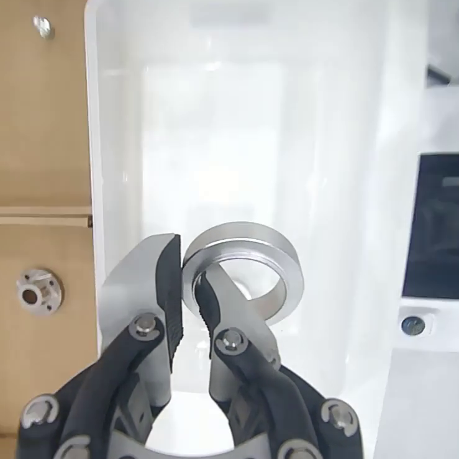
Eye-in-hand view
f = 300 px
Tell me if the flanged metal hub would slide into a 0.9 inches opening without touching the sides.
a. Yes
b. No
b. No

